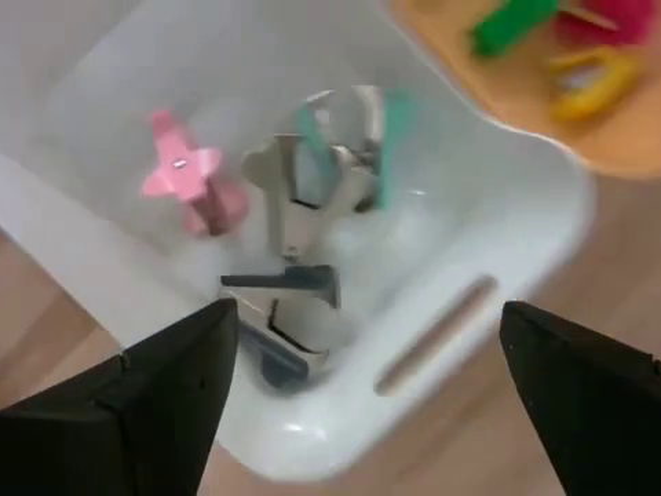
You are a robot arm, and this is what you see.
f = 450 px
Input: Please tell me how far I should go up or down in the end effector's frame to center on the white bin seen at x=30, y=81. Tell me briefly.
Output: You'd move 5.9 centimeters up.
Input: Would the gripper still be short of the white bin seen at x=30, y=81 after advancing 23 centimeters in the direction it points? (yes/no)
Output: no
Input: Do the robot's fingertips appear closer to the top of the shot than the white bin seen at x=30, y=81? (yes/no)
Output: No.
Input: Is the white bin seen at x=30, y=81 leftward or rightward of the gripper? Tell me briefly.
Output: Going by the photo, left.
